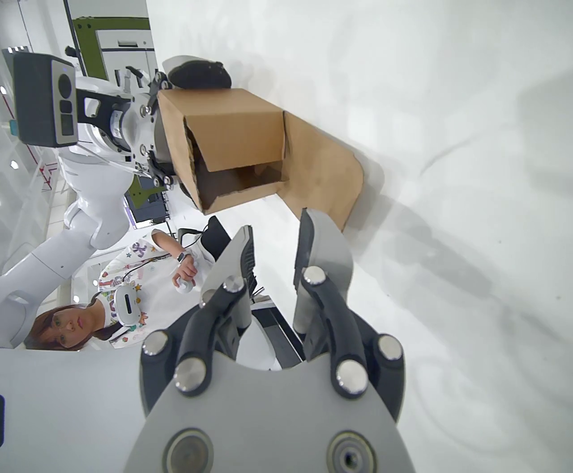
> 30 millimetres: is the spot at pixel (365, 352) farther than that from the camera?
Yep
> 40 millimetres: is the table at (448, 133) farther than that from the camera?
Yep
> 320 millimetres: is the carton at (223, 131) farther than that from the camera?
Nope
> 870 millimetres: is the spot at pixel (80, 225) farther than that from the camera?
Nope
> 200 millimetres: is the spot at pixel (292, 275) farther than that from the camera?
Yep
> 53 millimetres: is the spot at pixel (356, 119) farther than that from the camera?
Yep
